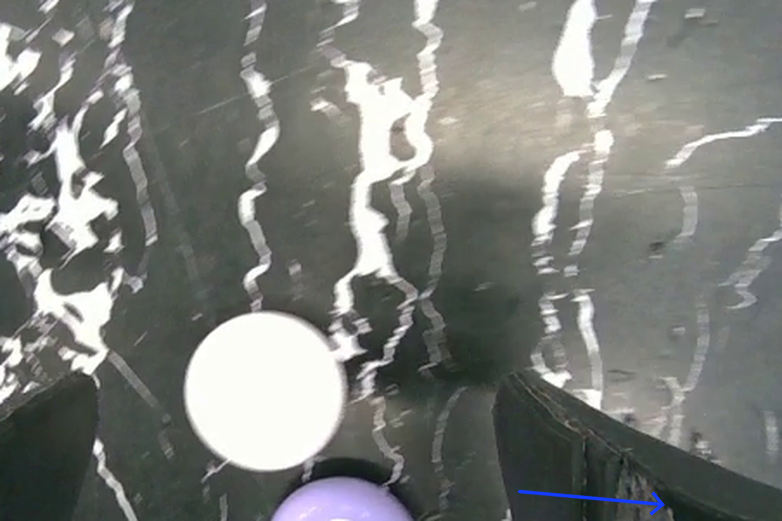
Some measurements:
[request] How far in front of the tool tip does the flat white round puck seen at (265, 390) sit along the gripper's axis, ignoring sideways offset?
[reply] 3.1 cm
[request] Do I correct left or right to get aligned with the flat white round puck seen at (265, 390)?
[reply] left
